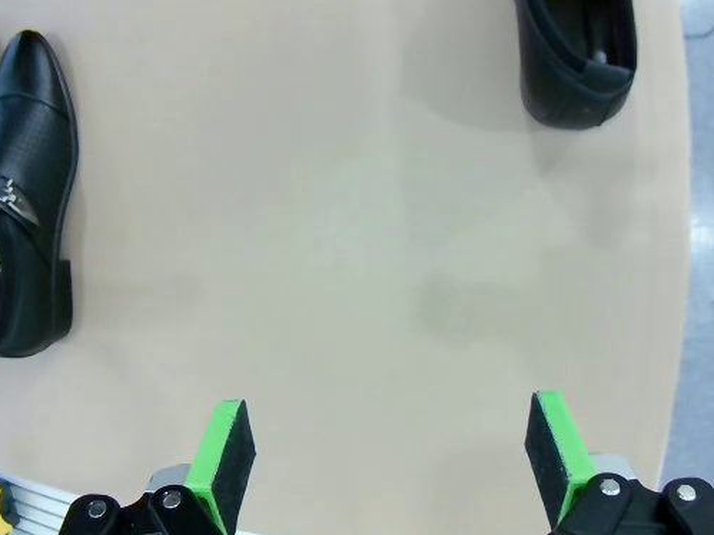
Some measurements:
Point column 50, row 432 or point column 282, row 192, farther from camera?
A) point column 282, row 192 B) point column 50, row 432
Answer: B
Point column 95, row 186 or point column 454, row 69, farther from camera?
A) point column 95, row 186 B) point column 454, row 69
Answer: A
Give the depth of point column 352, row 426 relative to the camera.
A) 74.5 centimetres B) 37.7 centimetres C) 19.1 centimetres
Answer: B
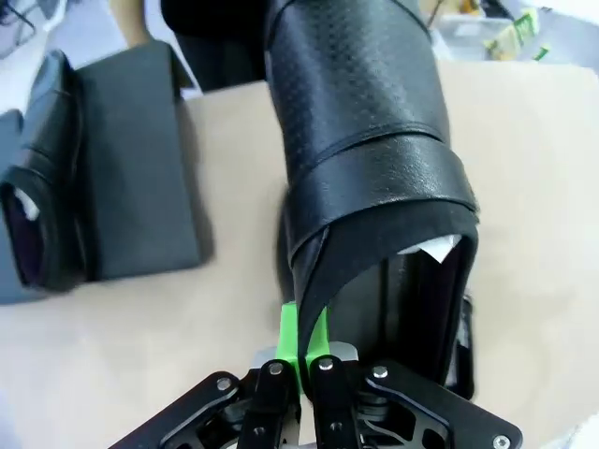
Point column 558, row 240 or point column 389, row 144, farther from camera?
A) point column 558, row 240 B) point column 389, row 144
Answer: A
Point column 496, row 261 or point column 333, row 268, farther from camera?
A) point column 333, row 268 B) point column 496, row 261
Answer: B
Give the depth of point column 225, row 121 relative to the camera.
A) 92.3 centimetres B) 62.2 centimetres C) 41.9 centimetres D) 137.1 centimetres
Answer: C
